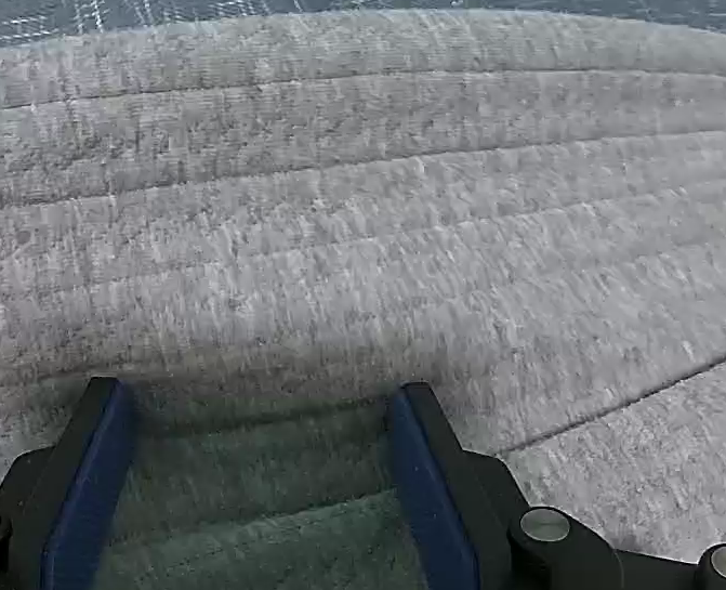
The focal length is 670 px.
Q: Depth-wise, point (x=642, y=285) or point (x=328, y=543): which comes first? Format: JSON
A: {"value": "point (x=328, y=543)"}
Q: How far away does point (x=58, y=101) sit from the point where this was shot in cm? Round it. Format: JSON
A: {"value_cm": 11}
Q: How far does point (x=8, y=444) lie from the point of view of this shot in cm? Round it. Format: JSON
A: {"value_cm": 10}
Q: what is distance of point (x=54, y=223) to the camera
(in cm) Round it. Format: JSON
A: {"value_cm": 11}
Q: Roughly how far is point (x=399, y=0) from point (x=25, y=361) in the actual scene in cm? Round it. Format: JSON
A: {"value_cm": 14}
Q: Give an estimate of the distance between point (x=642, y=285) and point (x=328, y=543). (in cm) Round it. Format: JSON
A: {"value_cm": 10}
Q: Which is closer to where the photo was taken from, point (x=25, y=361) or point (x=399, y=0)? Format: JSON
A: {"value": "point (x=25, y=361)"}
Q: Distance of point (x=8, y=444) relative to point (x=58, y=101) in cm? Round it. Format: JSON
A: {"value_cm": 6}
